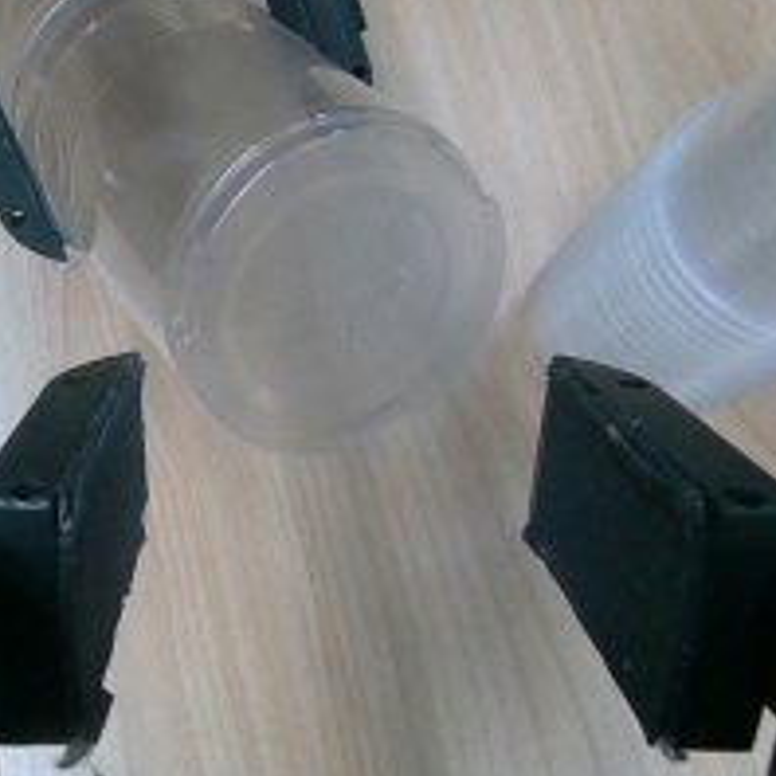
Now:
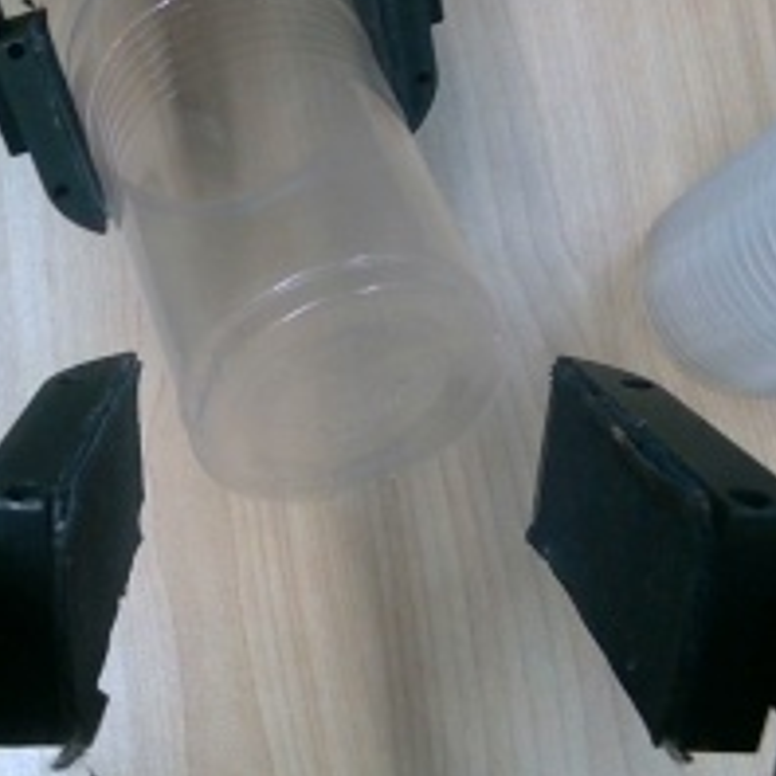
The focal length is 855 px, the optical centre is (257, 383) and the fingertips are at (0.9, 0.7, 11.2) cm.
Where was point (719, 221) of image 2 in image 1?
[580, 276]
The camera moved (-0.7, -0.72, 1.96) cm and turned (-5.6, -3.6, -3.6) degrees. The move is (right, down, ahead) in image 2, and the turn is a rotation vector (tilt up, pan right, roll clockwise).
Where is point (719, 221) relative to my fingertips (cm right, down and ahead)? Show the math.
Match in image 1: (580, 276)
Lens distortion: small
Corrected for the turn = (580, 276) rotated by (5.6, 3.6, 3.6) degrees = (658, 209)
Disparity in x = 658 − 719 = -61 px
Pixels from centre = 658 − 257 = 401 px
Depth = (focal length × move right − pixels from centre × move ahead) / disparity = (855 × (-0.7) − 401 × 1.96) / (-61) = (-598.5 − 785.96) / (-61) = -1384.46 / (-61) = 22.7 cm
Right of the camera = (x − centre x) × depth / focal length = (719 − 257) × 22.7 / 855 = 12.3 cm
Down from the camera = (y − centre y) × depth / focal length = (221 − 383) × 22.7 / 855 = -4.3 cm
Offset = (right, down, depth) − fingertips = (12.3, -4.3, 22.7) − (0.9, 0.7, 11.2) = (11.4, -5.0, 11.5) cm
Between the fingers? no
